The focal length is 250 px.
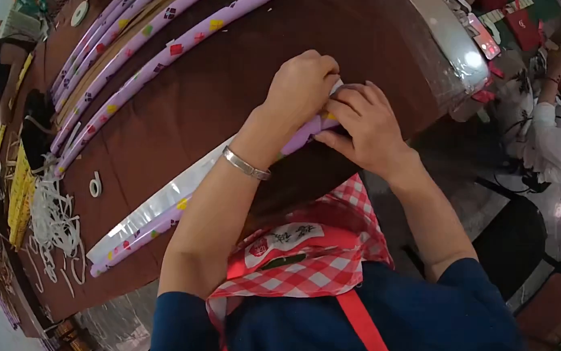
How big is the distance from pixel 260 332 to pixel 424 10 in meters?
0.502

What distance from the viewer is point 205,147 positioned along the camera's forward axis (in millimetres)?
391

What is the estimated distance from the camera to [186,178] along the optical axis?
1.296ft

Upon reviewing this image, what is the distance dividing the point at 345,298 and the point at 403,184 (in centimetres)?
17.3

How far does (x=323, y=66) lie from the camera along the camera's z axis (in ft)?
0.945

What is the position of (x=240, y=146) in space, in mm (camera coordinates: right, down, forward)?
(-45, -32, 280)

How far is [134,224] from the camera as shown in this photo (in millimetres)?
415

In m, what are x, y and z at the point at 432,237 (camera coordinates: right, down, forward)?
(0.217, 0.094, 0.302)

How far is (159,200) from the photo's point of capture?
40.4 cm

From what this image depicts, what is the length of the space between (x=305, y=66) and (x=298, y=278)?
239 mm

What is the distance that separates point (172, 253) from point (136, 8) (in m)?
0.480

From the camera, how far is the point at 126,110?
418mm

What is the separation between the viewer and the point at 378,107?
287 mm

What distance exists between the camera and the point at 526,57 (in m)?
0.461

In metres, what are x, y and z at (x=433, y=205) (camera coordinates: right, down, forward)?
(0.210, 0.044, 0.294)

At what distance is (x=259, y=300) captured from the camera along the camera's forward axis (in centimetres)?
22.5

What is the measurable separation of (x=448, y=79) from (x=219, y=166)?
0.357 meters
